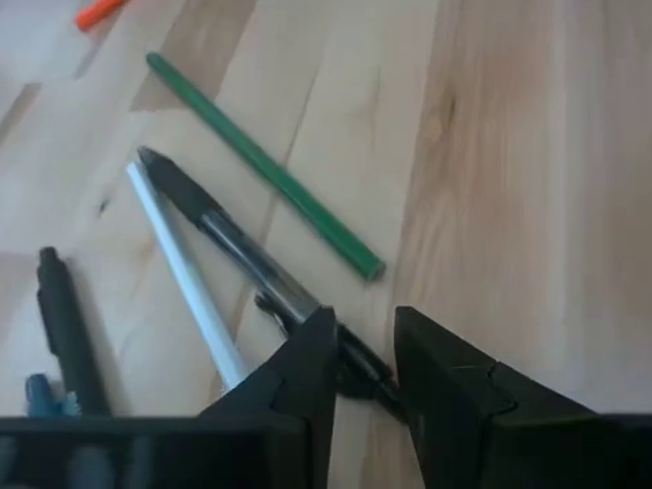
### camera to the point at column 491, row 364 distance pls
Answer in a sentence.
Measured from the camera, the point at column 491, row 364 is 7.4 cm away.

### How far is the point at column 476, row 208 from where the picture was taken? Answer in a sentence.
The camera is separated from the point at column 476, row 208 by 12.7 cm.

### Please report the distance between the lens and the point at column 264, row 37. Answer in a sentence.
From the viewpoint of this photo, the point at column 264, row 37 is 19.5 cm away.

### Report the depth value at the point at column 109, row 400. Answer in a sentence.
From the lens, the point at column 109, row 400 is about 13.3 cm away.

### What's the distance from my viewpoint to the point at column 178, row 141? Answer in a sentence.
Looking through the camera, the point at column 178, row 141 is about 17.9 cm away.

### Which is at a greater distance from the camera, the point at column 421, row 249 or the point at column 16, row 311? Answer in a sentence.
From the camera's viewpoint, the farther of the point at column 421, row 249 and the point at column 16, row 311 is the point at column 16, row 311.

### How far does the point at column 264, row 37 sit from the point at column 16, row 311? Answer in a sentence.
Measured point to point, the point at column 16, row 311 and the point at column 264, row 37 are 15.0 cm apart.

